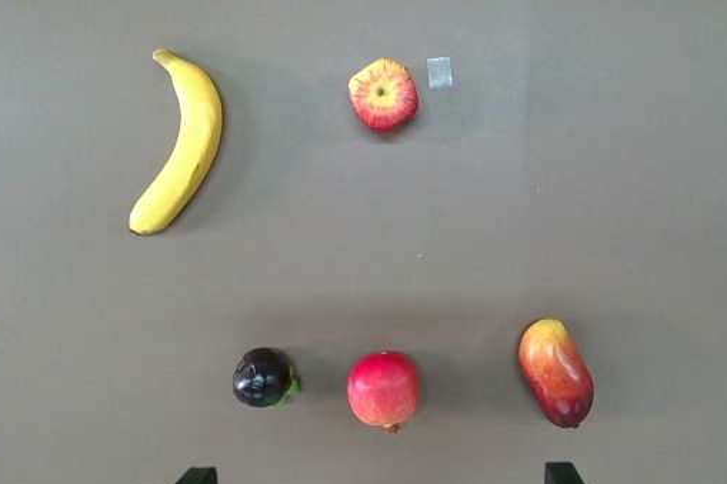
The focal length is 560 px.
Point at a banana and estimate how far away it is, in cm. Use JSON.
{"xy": [180, 142], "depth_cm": 55.4}
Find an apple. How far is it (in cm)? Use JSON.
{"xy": [386, 94], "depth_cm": 52.3}
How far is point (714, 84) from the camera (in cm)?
57.0
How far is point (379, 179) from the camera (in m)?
0.590
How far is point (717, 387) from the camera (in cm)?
62.7
